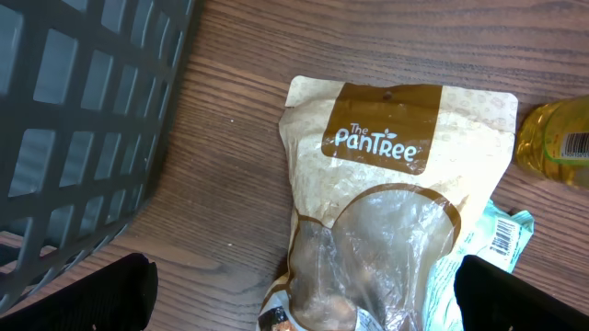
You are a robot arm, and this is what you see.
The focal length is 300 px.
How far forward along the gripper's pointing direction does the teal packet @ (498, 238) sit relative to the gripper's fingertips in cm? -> Roughly 10.0 centimetres.
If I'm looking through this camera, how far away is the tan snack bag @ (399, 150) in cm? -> Roughly 19.5 centimetres.
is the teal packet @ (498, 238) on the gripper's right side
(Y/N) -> Y
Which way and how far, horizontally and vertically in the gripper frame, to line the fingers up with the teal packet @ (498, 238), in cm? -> Move 14.8 centimetres to the right and 7.0 centimetres down.
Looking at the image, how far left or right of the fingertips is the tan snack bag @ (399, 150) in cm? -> 6.8 centimetres to the right, roughly.
